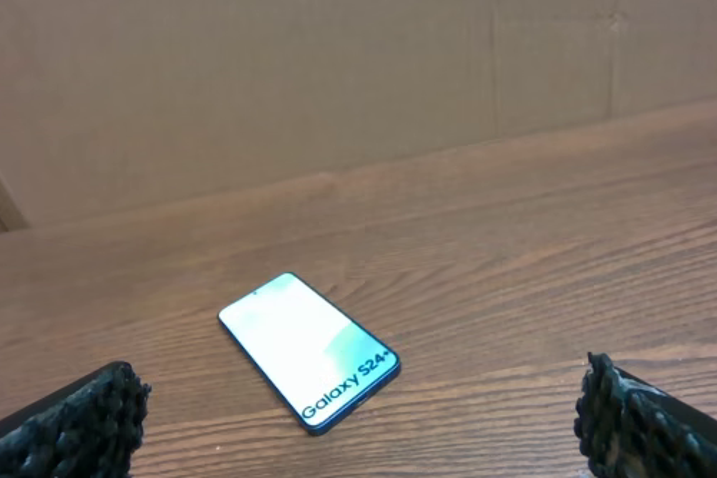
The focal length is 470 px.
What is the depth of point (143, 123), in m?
0.597
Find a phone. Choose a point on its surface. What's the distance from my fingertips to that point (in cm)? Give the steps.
Where the fingertips would meet: at (361, 386), depth: about 9.5 cm
Phone: at (325, 362), depth: about 31.8 cm
Forward = object depth - fingertip depth = 31.8 - 9.5 = 22.3 cm
Right of the fingertips: about -2.7 cm
Down from the fingertips: about 6.3 cm
Total distance = sqrt(forward^2 + right^2 + down^2) = sqrt(22.3^2 + (-2.7)^2 + 6.3^2) = 23.3 cm
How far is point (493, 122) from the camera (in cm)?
60.5
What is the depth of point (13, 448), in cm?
6.3
